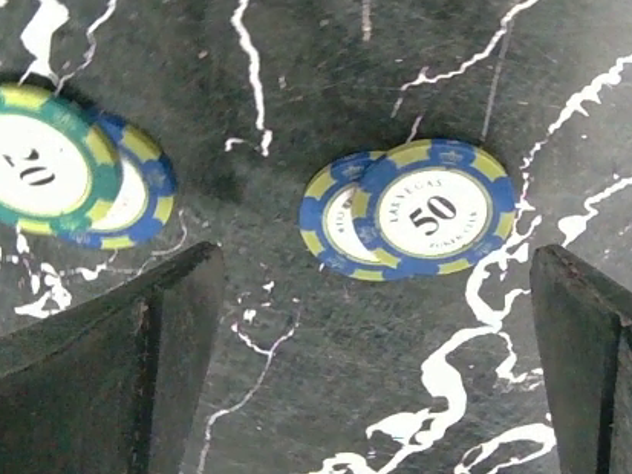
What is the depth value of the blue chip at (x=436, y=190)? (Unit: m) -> Roughly 0.156 m.
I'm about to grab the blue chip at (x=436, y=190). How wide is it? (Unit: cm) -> Something like 3.9 cm.
